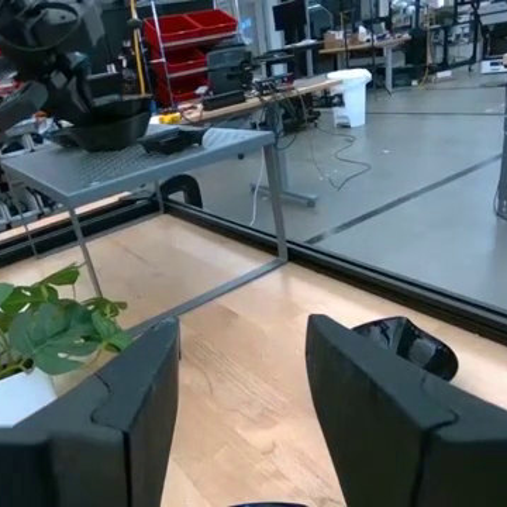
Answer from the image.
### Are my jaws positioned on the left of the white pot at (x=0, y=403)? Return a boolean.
false

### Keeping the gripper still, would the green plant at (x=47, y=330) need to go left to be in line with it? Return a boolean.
false

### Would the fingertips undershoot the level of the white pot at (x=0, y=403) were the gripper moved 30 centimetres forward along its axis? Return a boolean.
false

